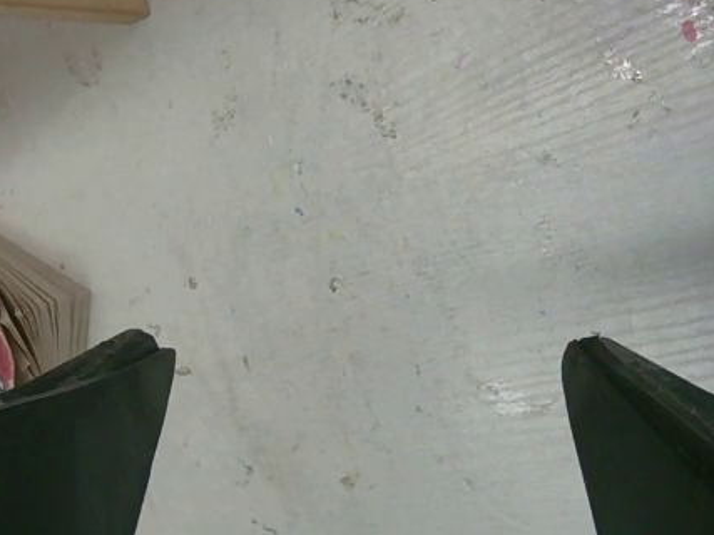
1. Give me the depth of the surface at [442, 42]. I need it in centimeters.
23.3 cm
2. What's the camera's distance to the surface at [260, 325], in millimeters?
306 mm
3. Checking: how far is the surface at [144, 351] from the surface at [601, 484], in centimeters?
8.6 cm
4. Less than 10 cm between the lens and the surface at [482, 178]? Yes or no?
no
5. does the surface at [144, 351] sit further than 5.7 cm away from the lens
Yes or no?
yes
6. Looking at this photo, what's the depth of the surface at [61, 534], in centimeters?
10.1 cm
